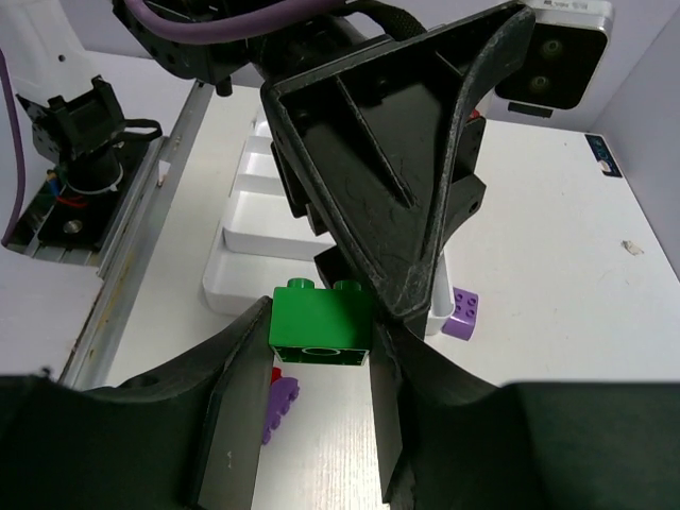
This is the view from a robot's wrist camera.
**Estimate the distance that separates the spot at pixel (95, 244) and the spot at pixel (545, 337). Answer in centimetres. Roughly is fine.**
I'd say 54 cm.

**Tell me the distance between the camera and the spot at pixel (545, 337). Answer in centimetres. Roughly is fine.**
I'd estimate 49 cm.

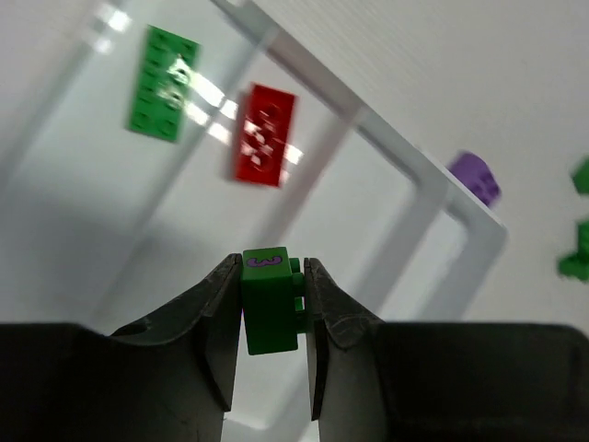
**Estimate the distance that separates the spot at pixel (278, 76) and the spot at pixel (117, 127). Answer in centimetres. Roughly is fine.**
I'd say 11 cm.

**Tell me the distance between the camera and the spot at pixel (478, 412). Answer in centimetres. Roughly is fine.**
I'd estimate 3 cm.

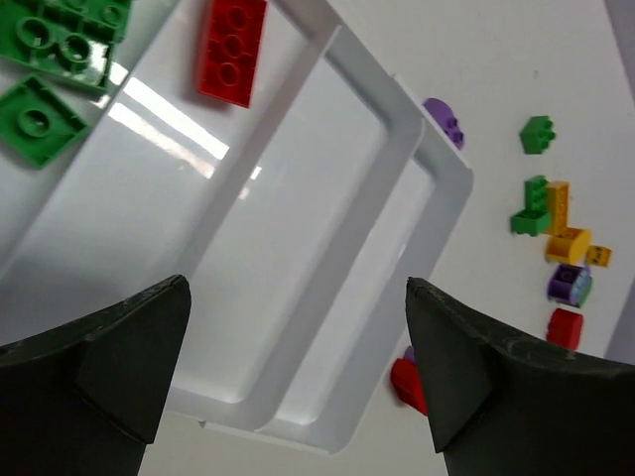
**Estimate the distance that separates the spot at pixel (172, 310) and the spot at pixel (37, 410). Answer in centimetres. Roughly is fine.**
I'd say 6 cm.

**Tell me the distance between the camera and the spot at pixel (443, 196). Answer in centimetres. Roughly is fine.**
I'd estimate 37 cm.

